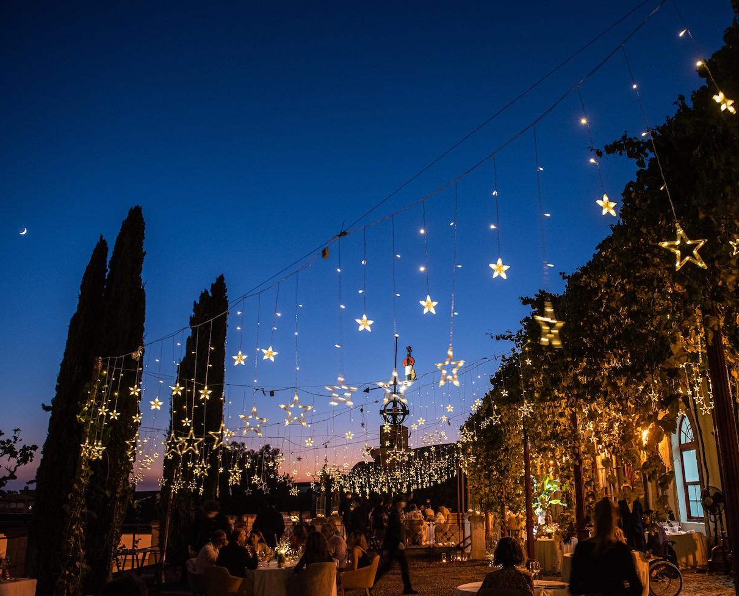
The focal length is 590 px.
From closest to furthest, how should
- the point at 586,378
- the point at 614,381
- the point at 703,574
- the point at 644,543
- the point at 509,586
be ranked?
the point at 509,586 → the point at 614,381 → the point at 586,378 → the point at 644,543 → the point at 703,574

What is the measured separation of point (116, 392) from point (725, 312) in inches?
411

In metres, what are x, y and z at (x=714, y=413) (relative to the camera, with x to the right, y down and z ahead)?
(2.29, 0.77, 3.98)

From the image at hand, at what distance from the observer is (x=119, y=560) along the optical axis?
35.4 ft

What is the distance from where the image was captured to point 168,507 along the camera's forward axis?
11.1 m

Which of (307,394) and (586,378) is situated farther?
(307,394)

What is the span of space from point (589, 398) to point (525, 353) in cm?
244

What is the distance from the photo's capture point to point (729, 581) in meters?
8.88

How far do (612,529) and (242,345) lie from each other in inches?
295

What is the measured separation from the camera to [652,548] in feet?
26.6

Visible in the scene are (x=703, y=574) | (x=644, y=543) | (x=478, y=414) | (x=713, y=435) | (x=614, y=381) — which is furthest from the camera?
(x=478, y=414)

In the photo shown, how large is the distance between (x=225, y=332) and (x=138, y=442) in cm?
483

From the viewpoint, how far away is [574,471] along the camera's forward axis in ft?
25.7

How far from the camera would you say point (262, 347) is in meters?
9.32

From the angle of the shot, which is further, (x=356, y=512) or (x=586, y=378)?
(x=356, y=512)

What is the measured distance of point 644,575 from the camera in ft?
23.5

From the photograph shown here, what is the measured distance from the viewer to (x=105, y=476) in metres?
11.2

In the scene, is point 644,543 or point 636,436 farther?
point 644,543

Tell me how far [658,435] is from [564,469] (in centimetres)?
411

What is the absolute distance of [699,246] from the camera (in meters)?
3.36

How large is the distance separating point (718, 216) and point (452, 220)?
3.14m

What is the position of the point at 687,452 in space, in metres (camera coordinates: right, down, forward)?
(7.25, 3.52, 13.62)

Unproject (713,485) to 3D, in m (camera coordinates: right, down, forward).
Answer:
(7.04, 3.83, 12.21)
